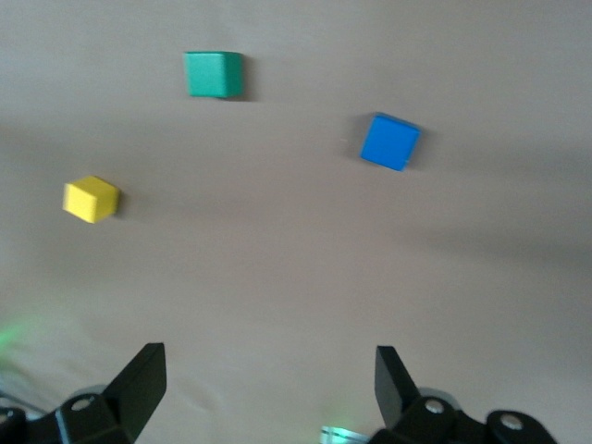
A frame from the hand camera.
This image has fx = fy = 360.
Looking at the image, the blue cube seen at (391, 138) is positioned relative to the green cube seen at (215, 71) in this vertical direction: down.
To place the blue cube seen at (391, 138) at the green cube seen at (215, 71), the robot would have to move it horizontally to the left in the image.
